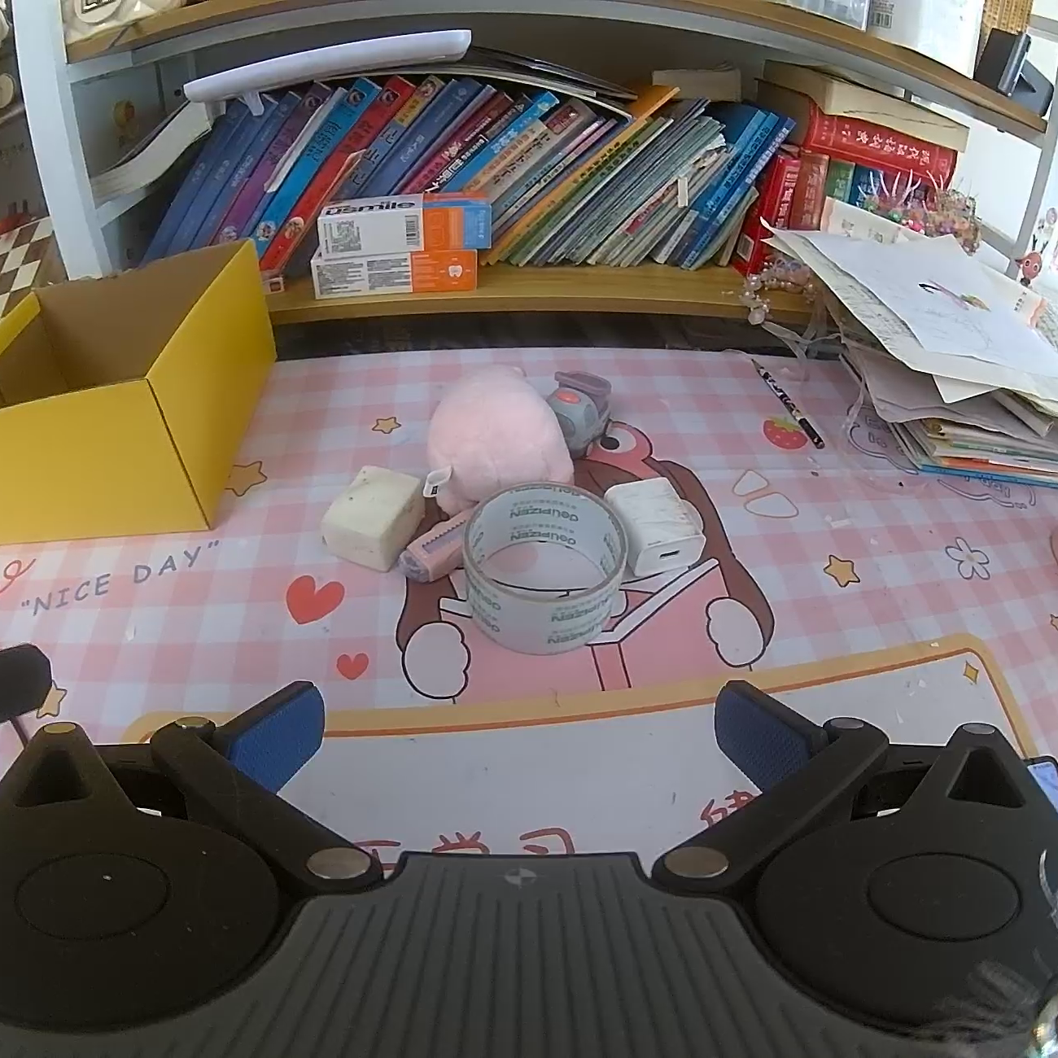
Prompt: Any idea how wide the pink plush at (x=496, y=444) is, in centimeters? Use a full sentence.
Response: For the pink plush at (x=496, y=444), the width is 7.5 centimeters.

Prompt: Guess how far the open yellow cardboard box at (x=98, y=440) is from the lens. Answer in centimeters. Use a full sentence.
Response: Along the camera's viewing axis, the open yellow cardboard box at (x=98, y=440) is 29.0 centimeters out.

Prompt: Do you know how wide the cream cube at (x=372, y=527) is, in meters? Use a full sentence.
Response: The width of the cream cube at (x=372, y=527) is 0.047 meters.

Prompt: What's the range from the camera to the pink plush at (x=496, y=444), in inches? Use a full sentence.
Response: Measured from the camera, the pink plush at (x=496, y=444) is 12.6 inches away.

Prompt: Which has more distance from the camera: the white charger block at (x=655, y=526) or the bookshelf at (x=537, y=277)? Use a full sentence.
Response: From the camera's viewpoint, the farther of the bookshelf at (x=537, y=277) and the white charger block at (x=655, y=526) is the bookshelf.

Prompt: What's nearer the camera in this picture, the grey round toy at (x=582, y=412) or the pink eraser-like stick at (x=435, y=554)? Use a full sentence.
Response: Of the grey round toy at (x=582, y=412) and the pink eraser-like stick at (x=435, y=554), the camera is closer to the pink eraser-like stick.

